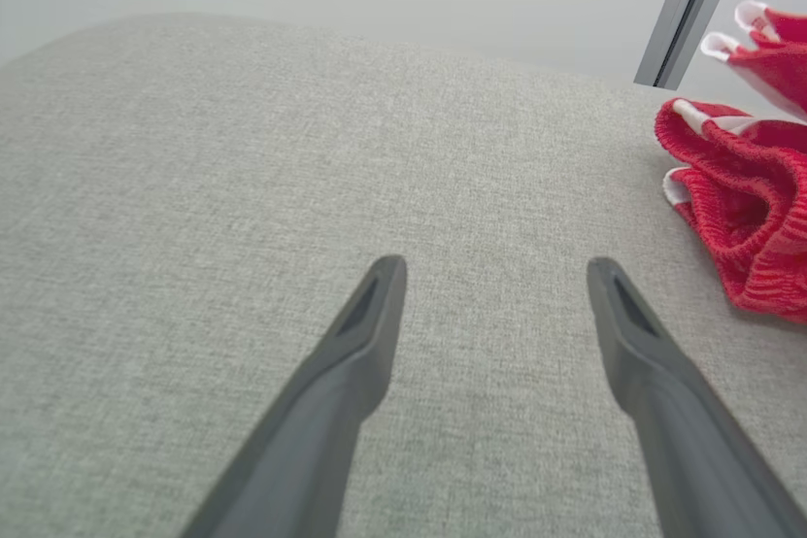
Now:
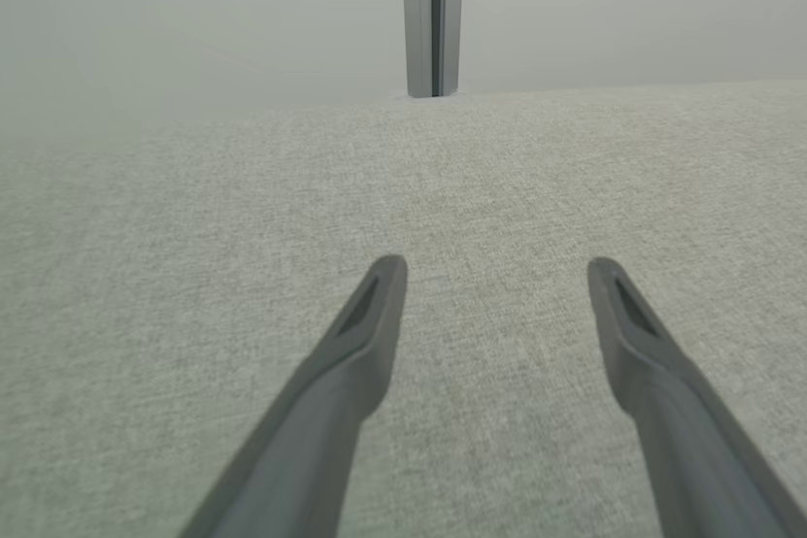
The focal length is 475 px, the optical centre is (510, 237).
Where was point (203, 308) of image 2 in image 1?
[609, 186]
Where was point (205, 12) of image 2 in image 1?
out of view
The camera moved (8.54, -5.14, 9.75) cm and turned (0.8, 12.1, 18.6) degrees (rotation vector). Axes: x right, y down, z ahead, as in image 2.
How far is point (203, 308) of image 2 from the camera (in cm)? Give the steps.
Same point in image 1: (609, 186)
Lens distortion: small
With the camera's turn undone = (609, 186) rotated by (-0.8, -12.1, -18.6) degrees = (489, 181)
Disparity in x = 489 − 203 = 286 px
Pixels from centre = 489 − 510 = -21 px
Depth = (focal length × move right − pixels from centre × move ahead) ÷ disparity = (475 × 8.54 − (-21) × 9.75) ÷ 286 = (4056.5 − (-204.75)) ÷ 286 = 4261.25 ÷ 286 = 14.9 cm
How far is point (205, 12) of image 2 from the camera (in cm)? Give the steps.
Same point in image 1: out of view, so can't triangulate
Depth ≈ 45.9 cm
